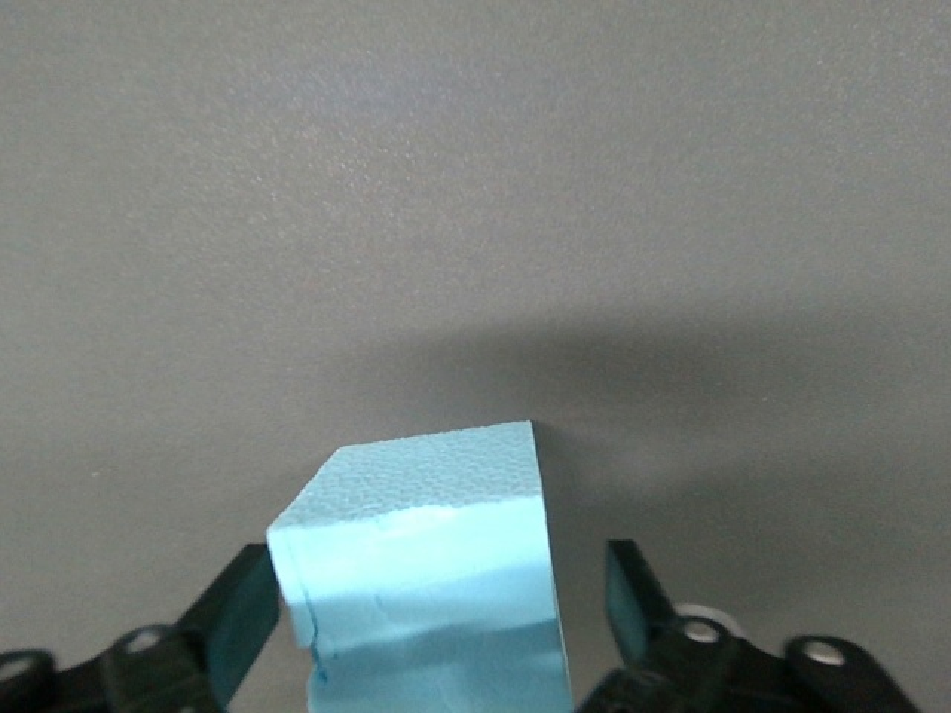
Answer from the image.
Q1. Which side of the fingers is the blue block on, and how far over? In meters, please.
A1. left by 0.003 m

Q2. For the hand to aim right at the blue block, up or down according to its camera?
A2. up

